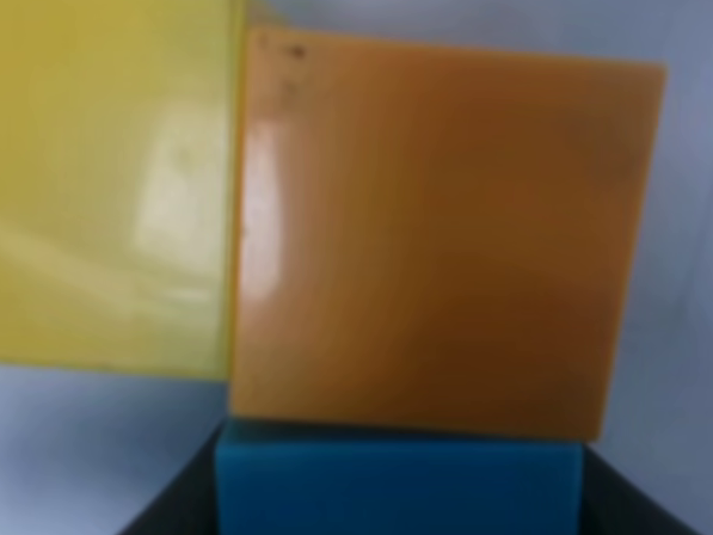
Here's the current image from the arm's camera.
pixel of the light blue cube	(399, 494)
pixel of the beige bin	not in the image
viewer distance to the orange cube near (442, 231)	7.7 centimeters
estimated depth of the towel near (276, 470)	not in frame
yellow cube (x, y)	(96, 172)
